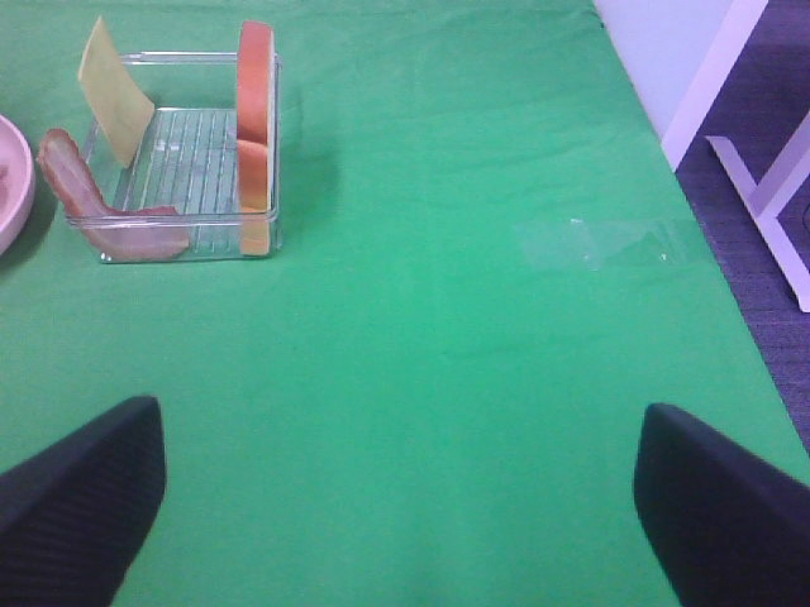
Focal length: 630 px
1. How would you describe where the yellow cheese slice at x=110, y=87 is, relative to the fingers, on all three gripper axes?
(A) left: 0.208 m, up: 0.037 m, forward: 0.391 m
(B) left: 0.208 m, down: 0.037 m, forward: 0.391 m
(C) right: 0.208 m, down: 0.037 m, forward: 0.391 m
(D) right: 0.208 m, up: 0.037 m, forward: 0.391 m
(A) left: 0.208 m, up: 0.037 m, forward: 0.391 m
